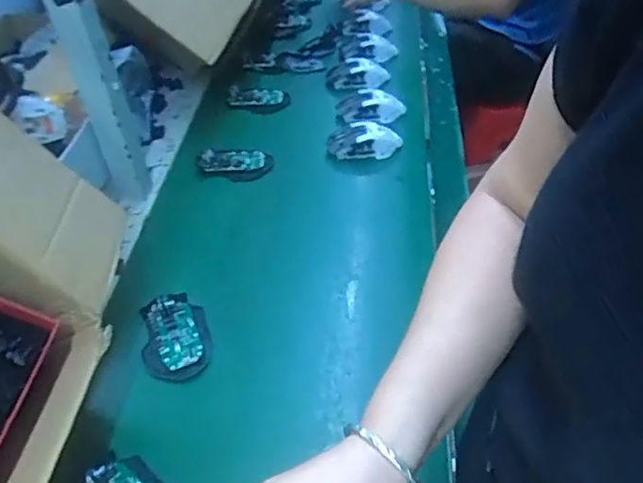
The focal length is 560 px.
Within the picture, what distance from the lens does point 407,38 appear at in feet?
3.73

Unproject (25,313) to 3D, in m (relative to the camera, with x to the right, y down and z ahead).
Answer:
(-0.255, 0.062, 0.486)

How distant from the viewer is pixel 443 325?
1.112 ft

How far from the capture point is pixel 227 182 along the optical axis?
0.85 metres

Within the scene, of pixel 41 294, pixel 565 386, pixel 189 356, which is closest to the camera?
pixel 565 386

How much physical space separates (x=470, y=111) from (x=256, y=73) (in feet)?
2.20

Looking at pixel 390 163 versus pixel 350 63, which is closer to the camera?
pixel 390 163

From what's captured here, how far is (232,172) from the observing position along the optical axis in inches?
33.89

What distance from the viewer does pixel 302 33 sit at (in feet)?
3.86

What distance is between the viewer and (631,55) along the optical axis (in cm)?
22.8

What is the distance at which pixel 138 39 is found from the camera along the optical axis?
100.8 cm

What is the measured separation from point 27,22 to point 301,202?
55.5 centimetres

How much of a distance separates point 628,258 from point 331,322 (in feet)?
1.48

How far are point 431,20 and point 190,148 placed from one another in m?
0.61

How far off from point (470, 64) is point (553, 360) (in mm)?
1311

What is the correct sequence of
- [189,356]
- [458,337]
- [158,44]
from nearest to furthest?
1. [458,337]
2. [189,356]
3. [158,44]

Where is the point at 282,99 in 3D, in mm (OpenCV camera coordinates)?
(-71, -255, 1012)

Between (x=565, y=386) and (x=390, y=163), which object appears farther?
(x=390, y=163)

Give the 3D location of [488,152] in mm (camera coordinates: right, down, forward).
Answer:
(456, -242, 1530)

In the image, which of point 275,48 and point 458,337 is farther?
point 275,48

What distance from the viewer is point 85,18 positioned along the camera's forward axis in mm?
653

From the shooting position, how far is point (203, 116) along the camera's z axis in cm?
97.9

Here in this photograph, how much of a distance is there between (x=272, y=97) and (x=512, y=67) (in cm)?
76.8
